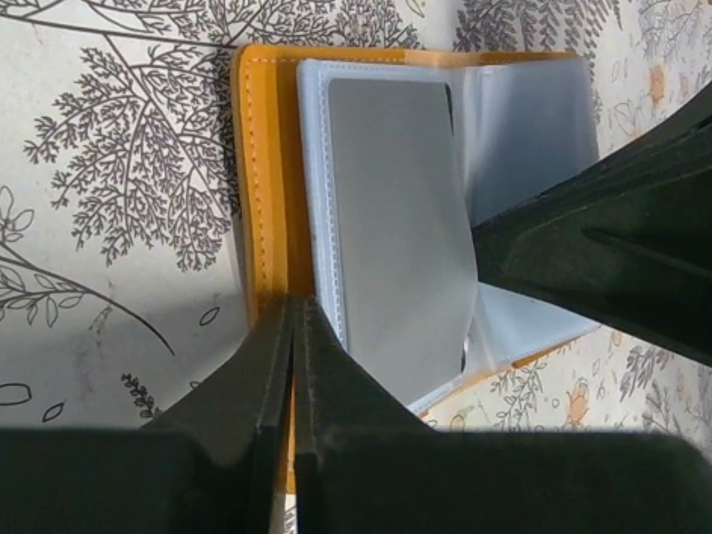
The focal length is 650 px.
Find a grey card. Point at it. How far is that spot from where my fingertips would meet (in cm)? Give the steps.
Where the fingertips would meet: at (294, 308), depth ≈ 14.9 cm
Grey card: at (410, 279), depth ≈ 16.7 cm
Forward = object depth - fingertip depth = 16.7 - 14.9 = 1.8 cm
Right of the fingertips ≈ 2.9 cm
Down from the fingertips ≈ -0.5 cm
Straight-line distance = sqrt(forward^2 + right^2 + down^2) = sqrt(1.8^2 + 2.9^2 + (-0.5)^2) = 3.4 cm
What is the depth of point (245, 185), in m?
0.142
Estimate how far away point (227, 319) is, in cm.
14.4
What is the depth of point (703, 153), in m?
0.163
